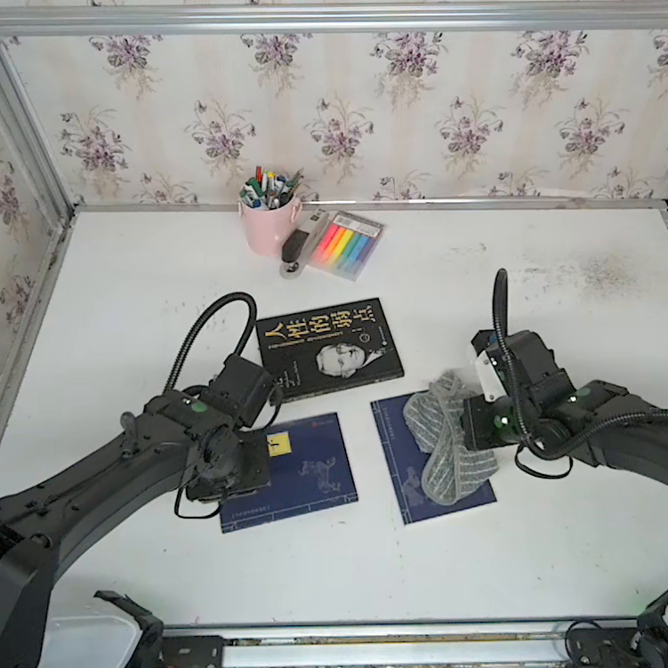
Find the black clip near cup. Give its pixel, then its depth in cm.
(290, 266), 112.7 cm
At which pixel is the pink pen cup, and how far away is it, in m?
(267, 229), 1.127 m
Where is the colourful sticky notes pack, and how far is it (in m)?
(345, 245), 1.165 m
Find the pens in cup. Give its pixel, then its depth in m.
(264, 189), 1.128 m
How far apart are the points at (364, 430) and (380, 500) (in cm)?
10.8
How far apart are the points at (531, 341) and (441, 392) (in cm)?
24.7
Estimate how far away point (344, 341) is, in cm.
103.1
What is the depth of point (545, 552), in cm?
84.5
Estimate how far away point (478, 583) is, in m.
0.82
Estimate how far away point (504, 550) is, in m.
0.85
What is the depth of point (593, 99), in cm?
113.1
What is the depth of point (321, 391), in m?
0.98
